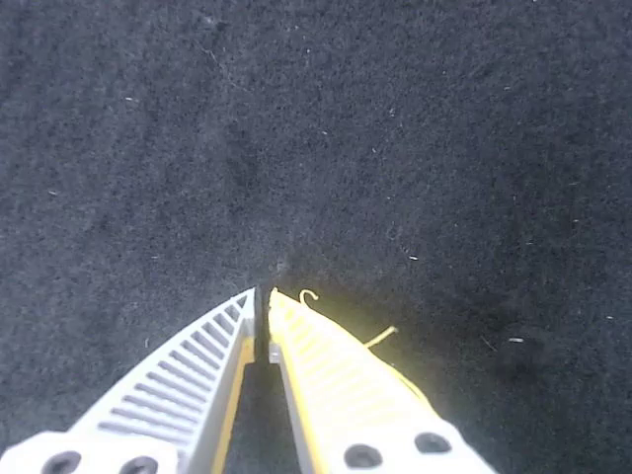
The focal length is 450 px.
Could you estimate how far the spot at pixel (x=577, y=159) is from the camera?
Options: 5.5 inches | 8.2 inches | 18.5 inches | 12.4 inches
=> 5.5 inches
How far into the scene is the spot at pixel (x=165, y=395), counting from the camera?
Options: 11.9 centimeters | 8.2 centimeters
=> 8.2 centimeters
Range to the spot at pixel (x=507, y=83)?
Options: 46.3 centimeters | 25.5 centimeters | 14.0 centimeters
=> 14.0 centimeters
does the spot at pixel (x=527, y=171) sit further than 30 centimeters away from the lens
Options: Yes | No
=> No
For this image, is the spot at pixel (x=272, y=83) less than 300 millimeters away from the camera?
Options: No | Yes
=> Yes
